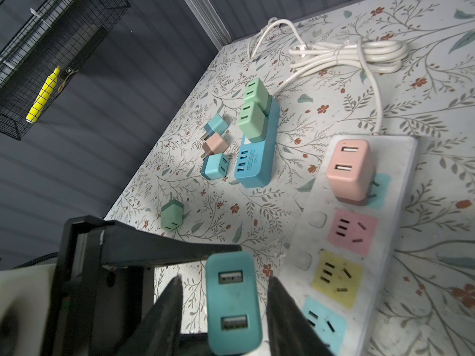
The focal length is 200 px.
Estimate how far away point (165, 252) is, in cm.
11.5
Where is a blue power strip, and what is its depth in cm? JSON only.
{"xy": [253, 166], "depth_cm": 30.0}
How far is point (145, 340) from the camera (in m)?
0.06
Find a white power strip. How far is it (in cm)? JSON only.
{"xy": [348, 276], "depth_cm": 17.0}
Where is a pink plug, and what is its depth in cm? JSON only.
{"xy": [350, 172], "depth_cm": 16.3}
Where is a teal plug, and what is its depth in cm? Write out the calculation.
Location: (233, 312)
Opposite edges: (207, 305), (258, 300)
Apparent span = sqrt((258 - 207)**2 + (305 - 300)**2) = 51 px
True span ~ 2.5 cm
Distance = focal length * true span / apparent span = 200 * 2.5 / 51 = 9.8 cm
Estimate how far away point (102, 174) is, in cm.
64.1
